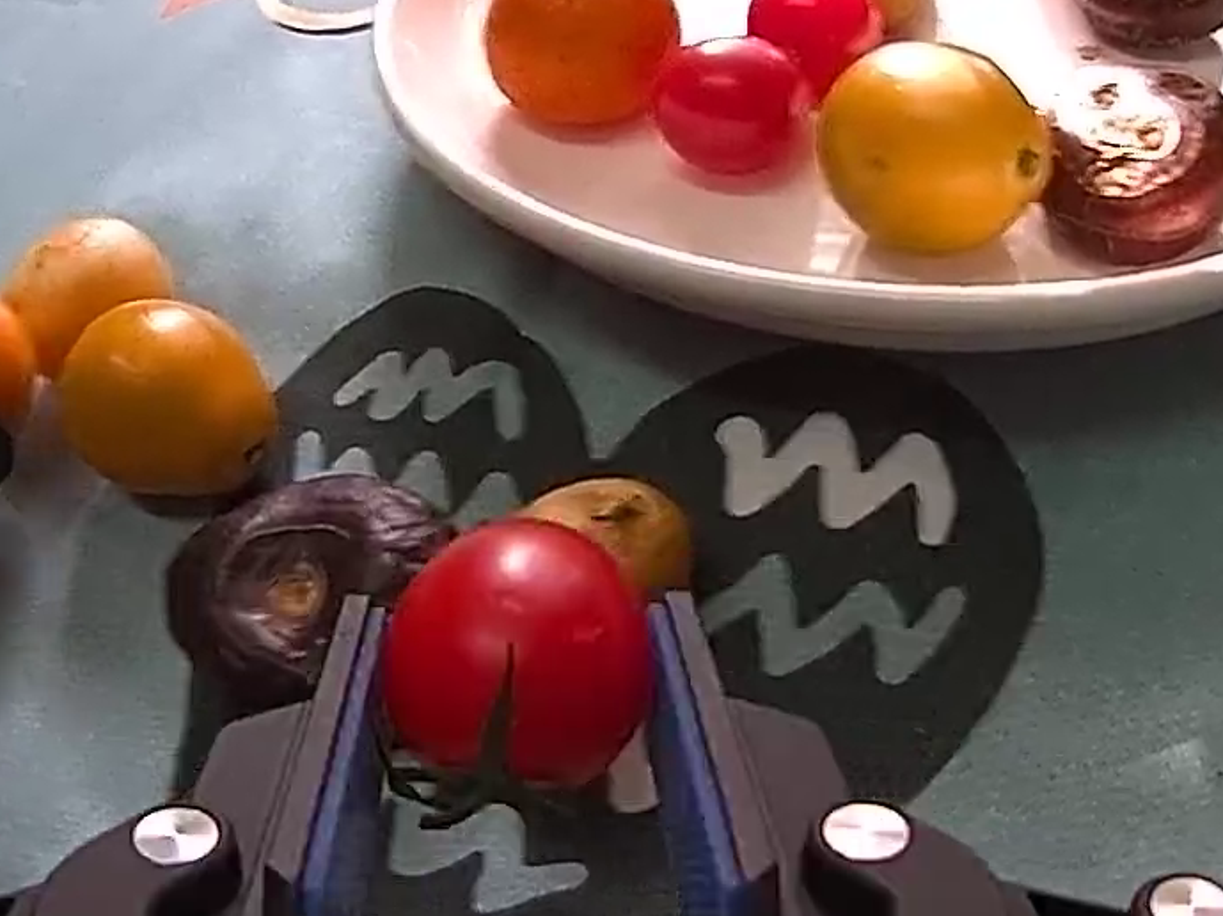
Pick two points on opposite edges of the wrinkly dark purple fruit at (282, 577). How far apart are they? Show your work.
Real size ≈ 4.2 cm
Endpoints: (195, 674), (376, 474)
Apparent size = √((376 - 195)² + (674 - 474)²) = 270 px
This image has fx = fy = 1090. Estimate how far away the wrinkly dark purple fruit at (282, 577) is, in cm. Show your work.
Depth = focal length · real size / apparent size = 1090 · 4.2 / 270 = 17.0 cm
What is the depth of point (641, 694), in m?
0.109
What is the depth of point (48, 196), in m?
0.293
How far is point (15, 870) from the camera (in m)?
0.152
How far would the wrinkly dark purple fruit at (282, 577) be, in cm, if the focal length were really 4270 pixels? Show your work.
Depth = focal length · real size / apparent size = 4270 · 4.2 / 270 = 66.4 cm
